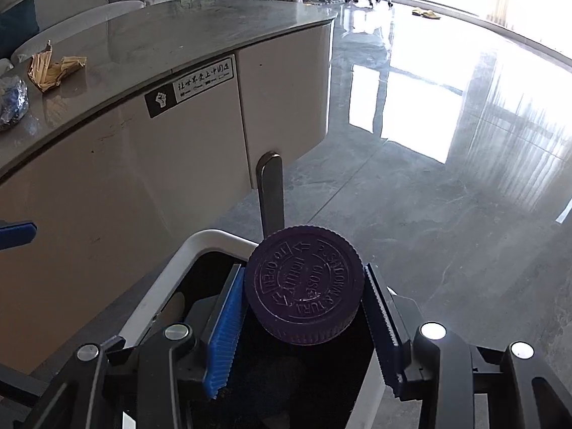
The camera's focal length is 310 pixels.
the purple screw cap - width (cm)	4
